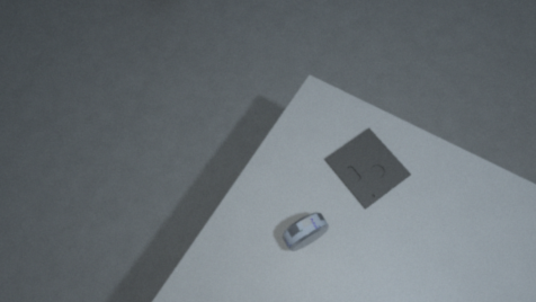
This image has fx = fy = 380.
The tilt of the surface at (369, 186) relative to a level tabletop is 0°.
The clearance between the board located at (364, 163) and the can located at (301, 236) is 8.7 cm.
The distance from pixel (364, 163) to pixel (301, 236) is 22.0 cm.
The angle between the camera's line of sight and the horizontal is 66°.
